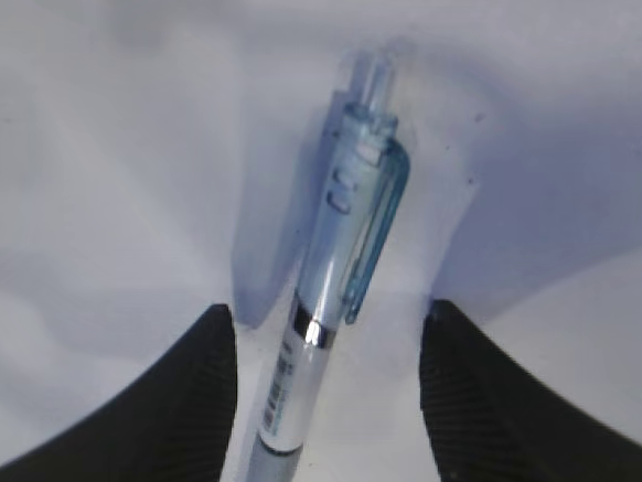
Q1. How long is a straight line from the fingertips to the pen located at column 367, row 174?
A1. 0.037 meters

